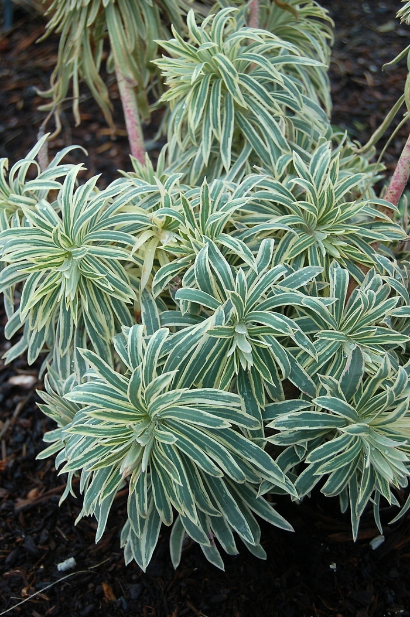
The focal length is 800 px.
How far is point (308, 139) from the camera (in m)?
0.537
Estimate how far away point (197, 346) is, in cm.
41.1
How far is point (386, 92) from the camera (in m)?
0.791
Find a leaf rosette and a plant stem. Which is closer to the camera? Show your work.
Leaf rosette: at (166, 449), depth ≈ 39.9 cm
Plant stem: at (131, 116), depth ≈ 59.2 cm
Comparison: 39.9 < 59.2
Closer to the camera: leaf rosette
